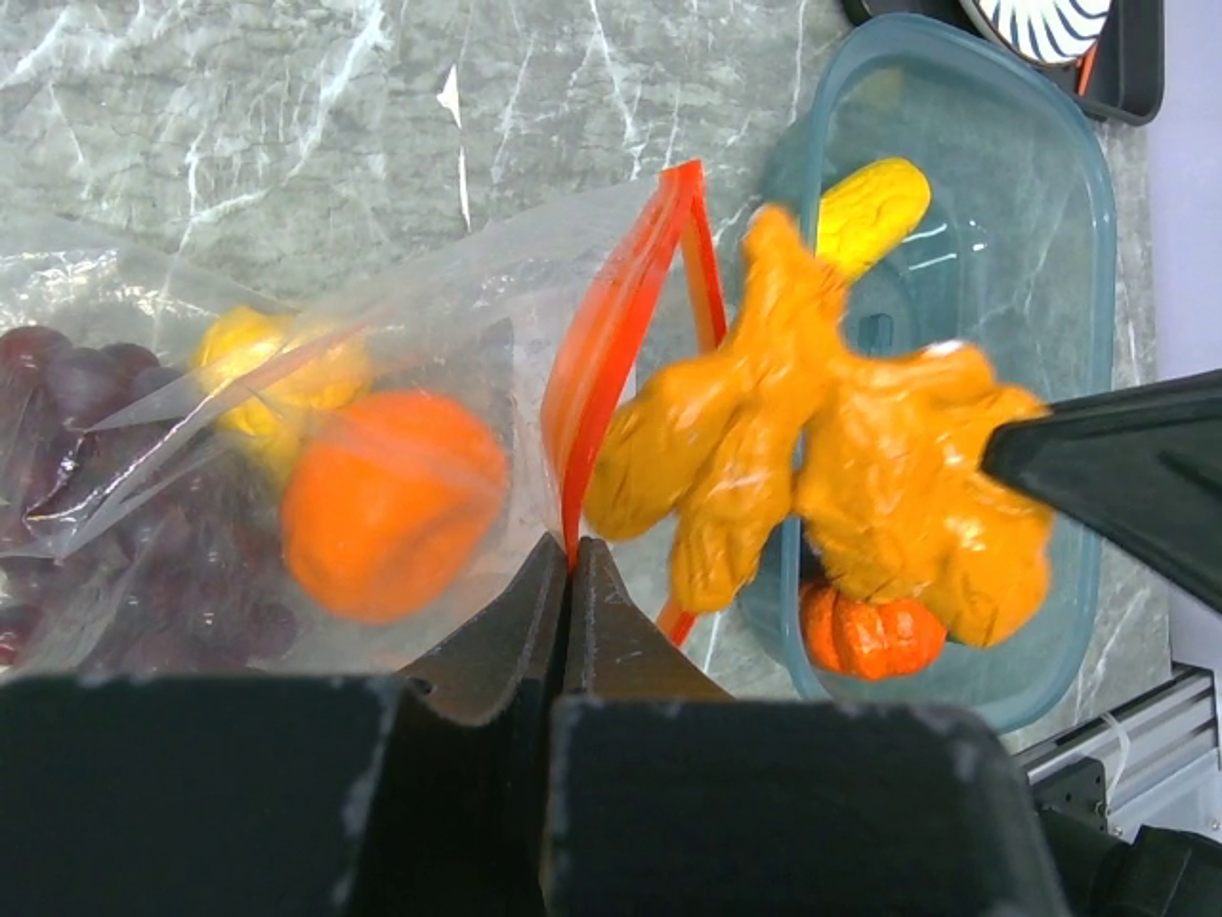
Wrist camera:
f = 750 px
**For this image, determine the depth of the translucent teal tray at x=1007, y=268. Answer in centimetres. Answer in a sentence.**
From where the picture was taken, the translucent teal tray at x=1007, y=268 is about 52.5 centimetres away.

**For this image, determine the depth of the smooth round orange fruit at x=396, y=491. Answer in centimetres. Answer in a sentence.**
From where the picture was taken, the smooth round orange fruit at x=396, y=491 is about 24.1 centimetres away.

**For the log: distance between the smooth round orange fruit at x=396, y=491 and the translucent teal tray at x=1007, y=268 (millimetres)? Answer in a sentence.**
The real-world distance between the smooth round orange fruit at x=396, y=491 and the translucent teal tray at x=1007, y=268 is approximately 475 millimetres.

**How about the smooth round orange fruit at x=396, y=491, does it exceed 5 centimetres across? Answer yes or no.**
Yes

